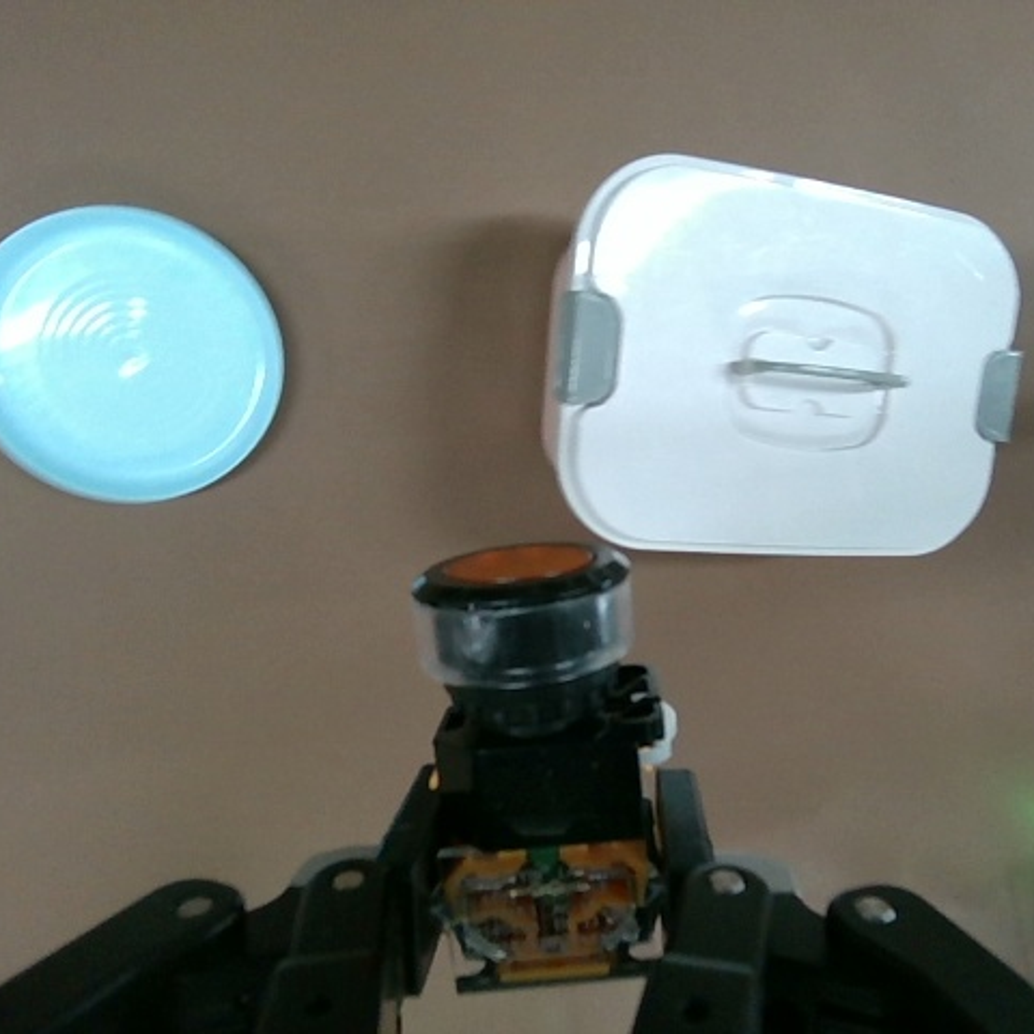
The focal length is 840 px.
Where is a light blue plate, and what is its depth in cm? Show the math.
Location: (119, 360)
Endpoints: (119, 207), (119, 500)
Size in pixels = 500 - 207 = 293 px
True size ~ 18.6 cm
Depth = focal length * true size / size in pixels = 840 * 18.6 / 293 = 53.3 cm
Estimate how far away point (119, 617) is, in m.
0.576
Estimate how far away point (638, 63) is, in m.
0.621
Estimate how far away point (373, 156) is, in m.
0.575
